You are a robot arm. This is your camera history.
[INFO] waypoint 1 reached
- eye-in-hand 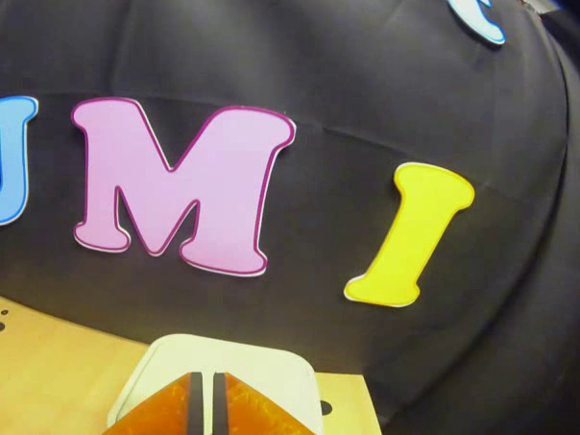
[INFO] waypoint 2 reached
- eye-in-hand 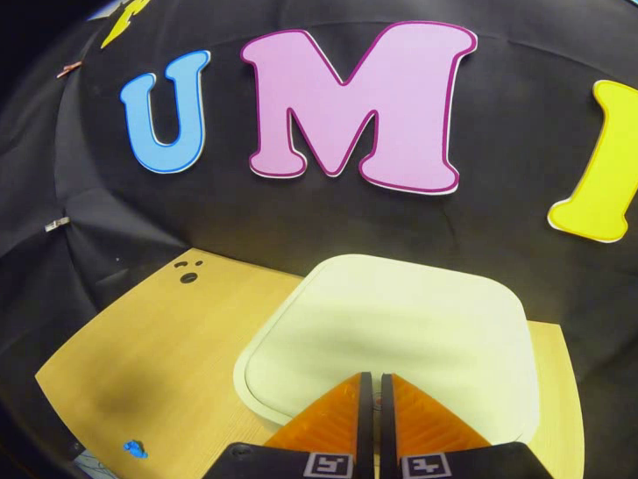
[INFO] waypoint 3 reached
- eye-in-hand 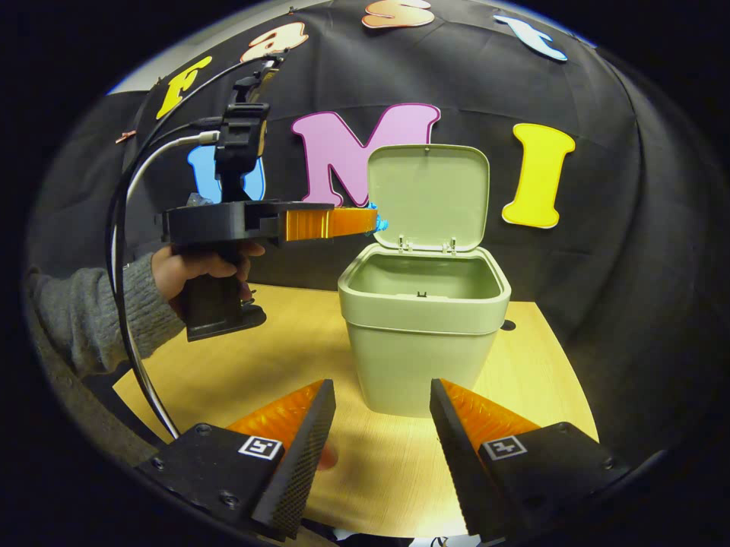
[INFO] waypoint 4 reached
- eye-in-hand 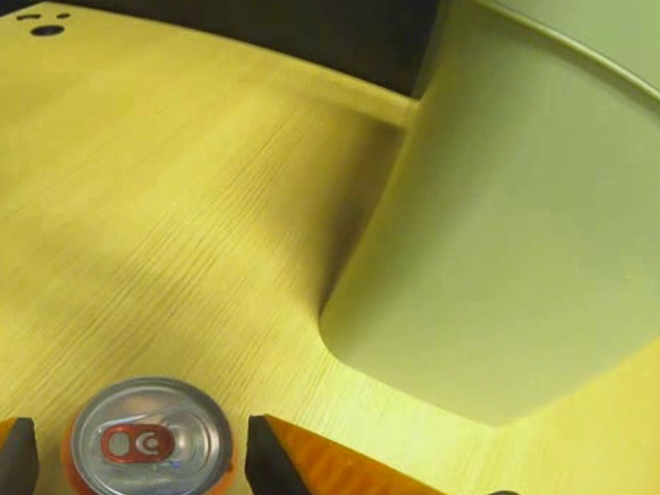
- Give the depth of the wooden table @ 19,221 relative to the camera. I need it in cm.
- The wooden table @ 19,221 has a depth from the camera of 29.0 cm.
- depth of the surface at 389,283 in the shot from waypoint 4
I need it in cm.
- The scene depth at the surface at 389,283 in the shot from waypoint 4 is 24.2 cm.
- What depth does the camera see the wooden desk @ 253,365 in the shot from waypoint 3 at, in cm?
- The wooden desk @ 253,365 in the shot from waypoint 3 appears at a camera distance of 50.1 cm.
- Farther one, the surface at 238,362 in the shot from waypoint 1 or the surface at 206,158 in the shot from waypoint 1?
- Checking the surface at 238,362 in the shot from waypoint 1 against the surface at 206,158 in the shot from waypoint 1, the farther from the camera turns out to be the surface at 206,158 in the shot from waypoint 1.
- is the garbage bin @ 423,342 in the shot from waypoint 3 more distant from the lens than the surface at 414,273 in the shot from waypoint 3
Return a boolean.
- false
